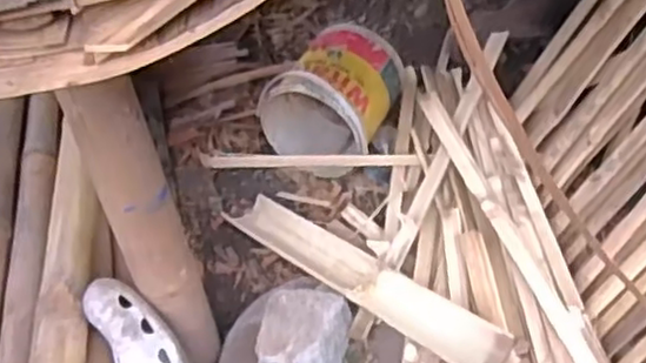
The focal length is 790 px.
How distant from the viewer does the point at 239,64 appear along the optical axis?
1.460 metres

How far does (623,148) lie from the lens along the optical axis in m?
0.937

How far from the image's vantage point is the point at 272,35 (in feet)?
5.172

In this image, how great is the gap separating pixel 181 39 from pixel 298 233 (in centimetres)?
68.2

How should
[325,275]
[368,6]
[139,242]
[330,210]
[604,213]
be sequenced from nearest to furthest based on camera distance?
[139,242], [604,213], [325,275], [330,210], [368,6]

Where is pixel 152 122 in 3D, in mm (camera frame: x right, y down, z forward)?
(-293, -102, 1372)

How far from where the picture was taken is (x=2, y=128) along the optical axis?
1.201 meters

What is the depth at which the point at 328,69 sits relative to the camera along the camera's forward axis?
1.182 metres

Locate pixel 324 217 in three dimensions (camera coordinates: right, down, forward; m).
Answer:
(0.003, 0.054, 1.182)

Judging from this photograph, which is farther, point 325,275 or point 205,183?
point 205,183

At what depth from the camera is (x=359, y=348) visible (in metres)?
0.999

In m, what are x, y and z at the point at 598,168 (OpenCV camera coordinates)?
(0.348, -0.017, 0.973)

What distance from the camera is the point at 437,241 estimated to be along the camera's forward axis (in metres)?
1.047

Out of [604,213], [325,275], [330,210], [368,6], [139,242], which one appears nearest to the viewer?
[139,242]

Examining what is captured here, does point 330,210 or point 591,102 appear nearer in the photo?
point 591,102

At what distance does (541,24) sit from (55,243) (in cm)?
83.4

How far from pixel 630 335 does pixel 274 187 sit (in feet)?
1.954

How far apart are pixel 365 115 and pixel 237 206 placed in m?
0.248

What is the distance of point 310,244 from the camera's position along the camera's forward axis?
110.9cm

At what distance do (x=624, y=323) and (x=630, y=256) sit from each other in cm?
8.8

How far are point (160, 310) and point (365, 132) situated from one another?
0.444m

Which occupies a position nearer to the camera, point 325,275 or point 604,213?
point 604,213

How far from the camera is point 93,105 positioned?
2.454 feet
